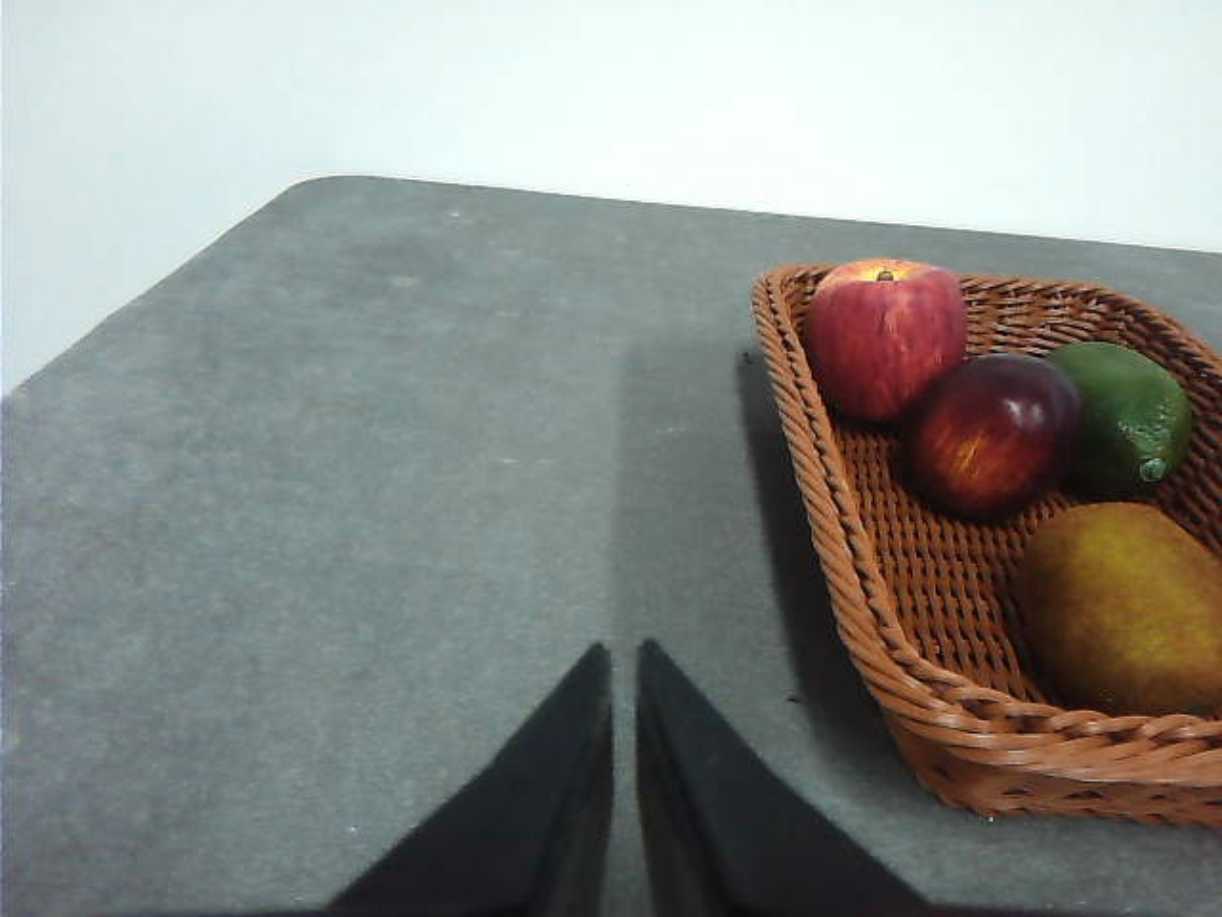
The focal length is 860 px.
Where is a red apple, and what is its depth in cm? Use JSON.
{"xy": [883, 339], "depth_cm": 36.5}
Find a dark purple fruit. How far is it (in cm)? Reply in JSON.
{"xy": [993, 432], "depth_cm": 31.8}
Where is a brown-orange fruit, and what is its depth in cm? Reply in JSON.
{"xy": [1125, 608], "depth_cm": 24.9}
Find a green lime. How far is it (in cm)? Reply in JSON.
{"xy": [1125, 413], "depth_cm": 33.8}
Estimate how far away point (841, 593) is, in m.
0.230
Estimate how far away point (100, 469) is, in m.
0.346
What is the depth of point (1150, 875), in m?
0.231
